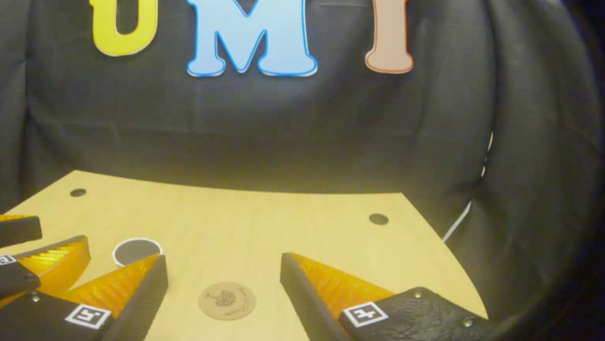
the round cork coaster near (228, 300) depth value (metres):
0.300
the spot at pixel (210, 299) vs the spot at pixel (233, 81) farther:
spot at pixel (233, 81)
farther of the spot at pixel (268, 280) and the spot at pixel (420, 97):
spot at pixel (420, 97)
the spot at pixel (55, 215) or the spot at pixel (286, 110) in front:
spot at pixel (55, 215)
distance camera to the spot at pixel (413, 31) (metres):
0.550
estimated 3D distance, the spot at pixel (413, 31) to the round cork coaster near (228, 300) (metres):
0.785
